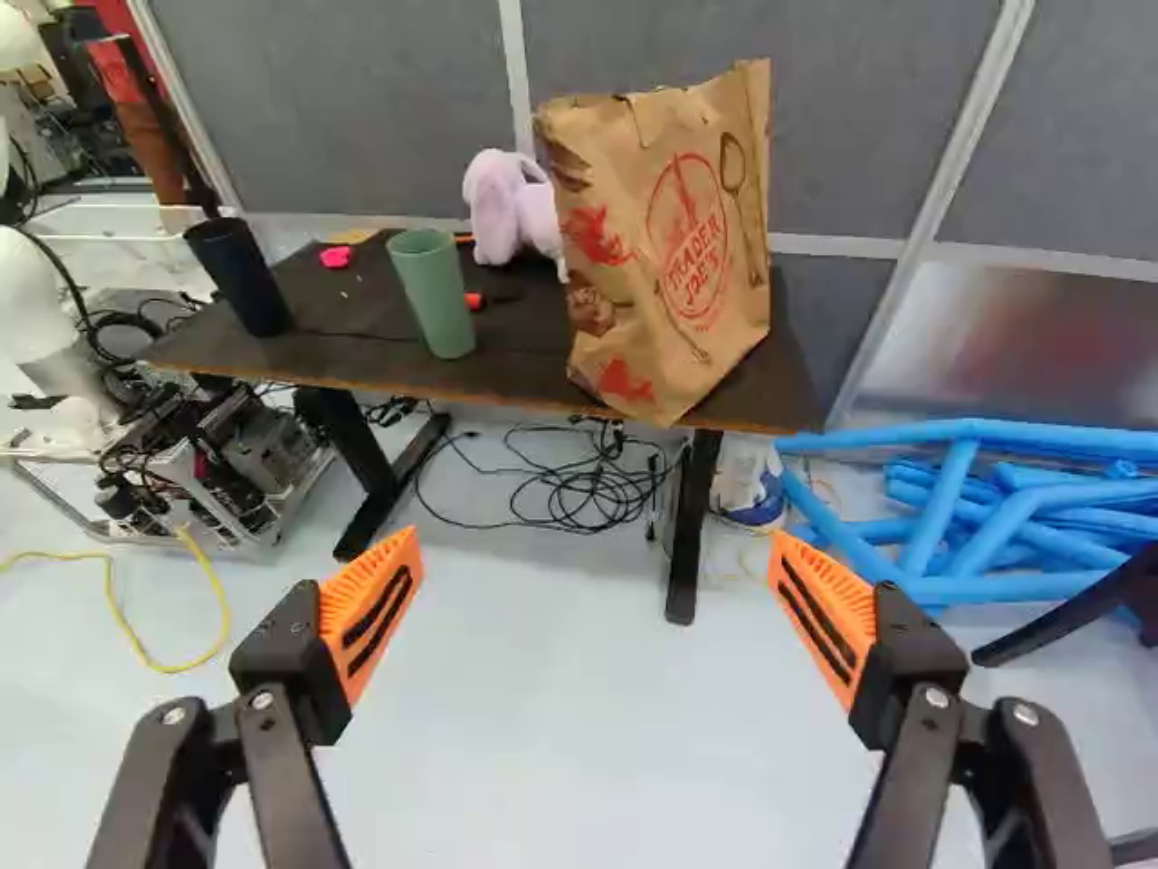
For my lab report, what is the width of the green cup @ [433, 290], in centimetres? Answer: Maybe 8.2 cm.
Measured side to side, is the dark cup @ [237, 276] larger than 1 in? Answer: yes
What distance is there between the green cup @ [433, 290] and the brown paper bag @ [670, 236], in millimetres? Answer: Close to 318 mm.
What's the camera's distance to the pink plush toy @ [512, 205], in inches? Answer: 32.7 in from the camera.
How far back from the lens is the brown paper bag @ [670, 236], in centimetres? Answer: I'd say 49.9 cm.
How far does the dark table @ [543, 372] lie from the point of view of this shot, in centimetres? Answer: Looks like 63.5 cm.
